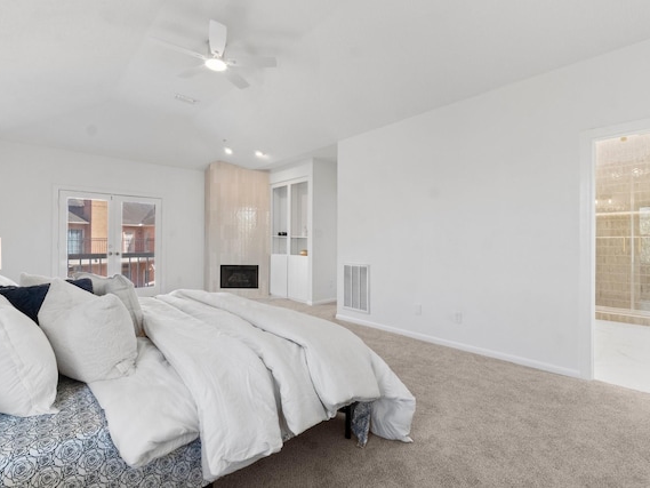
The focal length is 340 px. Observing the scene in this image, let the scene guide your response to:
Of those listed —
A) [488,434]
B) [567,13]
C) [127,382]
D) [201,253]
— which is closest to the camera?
[127,382]

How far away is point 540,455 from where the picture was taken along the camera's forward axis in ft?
5.81

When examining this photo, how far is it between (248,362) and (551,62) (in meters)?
3.32

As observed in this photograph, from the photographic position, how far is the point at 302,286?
6.21 metres

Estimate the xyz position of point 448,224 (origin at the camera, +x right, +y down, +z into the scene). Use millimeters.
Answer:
(1335, -211, 3667)

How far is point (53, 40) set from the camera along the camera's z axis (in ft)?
9.03

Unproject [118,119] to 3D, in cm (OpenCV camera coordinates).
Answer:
(-298, -180, 498)

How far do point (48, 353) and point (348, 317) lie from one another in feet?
12.5

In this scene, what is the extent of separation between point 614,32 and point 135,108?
17.5ft

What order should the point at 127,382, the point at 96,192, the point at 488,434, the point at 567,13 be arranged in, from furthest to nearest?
the point at 96,192 > the point at 567,13 > the point at 488,434 > the point at 127,382

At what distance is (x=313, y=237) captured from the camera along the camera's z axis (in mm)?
5969

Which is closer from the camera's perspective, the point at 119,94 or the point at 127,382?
the point at 127,382

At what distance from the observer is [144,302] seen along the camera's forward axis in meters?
2.65

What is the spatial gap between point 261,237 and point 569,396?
5.45 m

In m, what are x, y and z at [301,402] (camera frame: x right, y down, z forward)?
(-0.10, 0.70, 1.51)

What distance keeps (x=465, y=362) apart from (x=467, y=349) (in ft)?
1.25

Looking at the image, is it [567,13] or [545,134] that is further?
[545,134]

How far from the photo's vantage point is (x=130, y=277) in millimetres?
6133

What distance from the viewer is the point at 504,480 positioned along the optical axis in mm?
1588

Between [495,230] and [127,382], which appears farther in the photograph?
[495,230]

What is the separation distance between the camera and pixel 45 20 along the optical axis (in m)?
2.46

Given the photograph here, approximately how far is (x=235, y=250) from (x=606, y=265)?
5993 mm

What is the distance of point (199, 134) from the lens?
18.8ft
